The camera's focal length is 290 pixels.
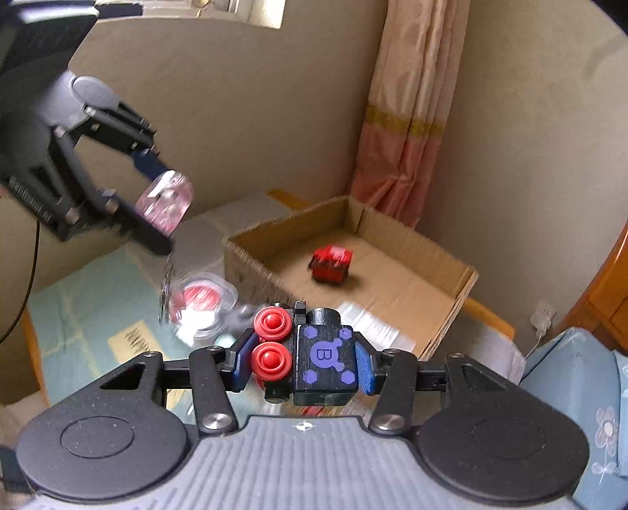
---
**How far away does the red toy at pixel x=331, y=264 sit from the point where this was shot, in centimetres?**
38.0 cm

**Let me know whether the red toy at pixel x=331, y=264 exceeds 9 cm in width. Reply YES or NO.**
NO

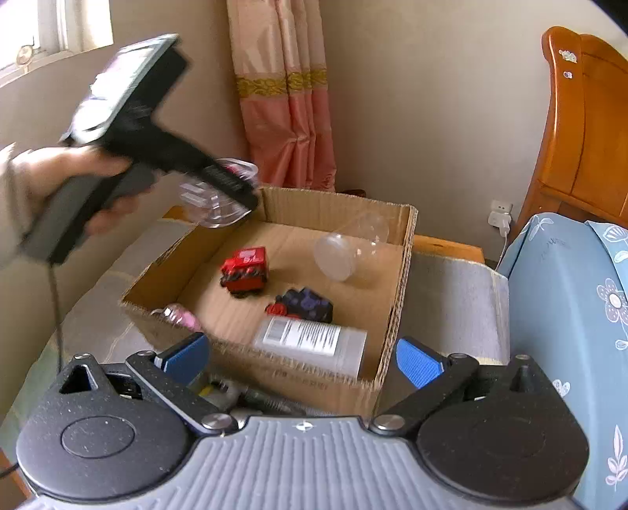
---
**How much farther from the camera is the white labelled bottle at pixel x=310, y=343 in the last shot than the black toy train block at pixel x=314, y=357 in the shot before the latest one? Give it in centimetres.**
8.8 cm

